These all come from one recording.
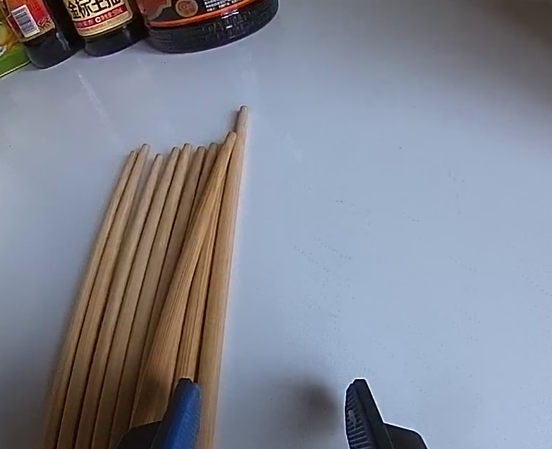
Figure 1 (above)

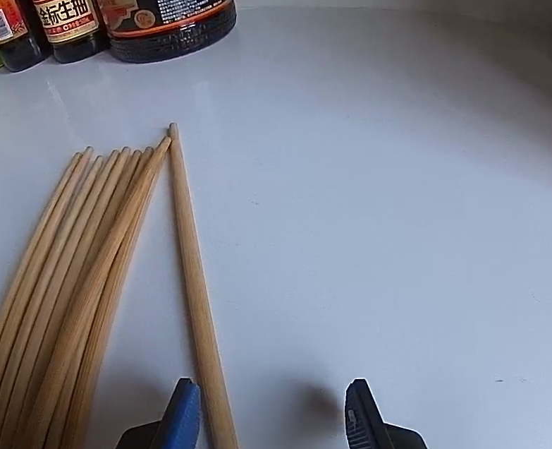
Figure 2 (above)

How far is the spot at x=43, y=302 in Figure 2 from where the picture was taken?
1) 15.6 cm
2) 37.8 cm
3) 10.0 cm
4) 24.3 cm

1

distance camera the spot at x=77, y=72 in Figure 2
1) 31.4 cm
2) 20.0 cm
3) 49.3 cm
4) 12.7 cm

1

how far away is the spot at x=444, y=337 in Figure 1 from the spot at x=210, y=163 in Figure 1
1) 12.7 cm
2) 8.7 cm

1

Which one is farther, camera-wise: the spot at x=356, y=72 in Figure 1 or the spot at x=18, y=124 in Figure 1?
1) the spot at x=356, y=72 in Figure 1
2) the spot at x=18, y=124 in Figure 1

2

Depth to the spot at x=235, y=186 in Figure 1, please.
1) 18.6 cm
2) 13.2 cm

1

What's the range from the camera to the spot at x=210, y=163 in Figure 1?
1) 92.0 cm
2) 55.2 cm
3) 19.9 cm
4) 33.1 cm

3

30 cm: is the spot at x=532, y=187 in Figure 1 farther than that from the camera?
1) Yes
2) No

2

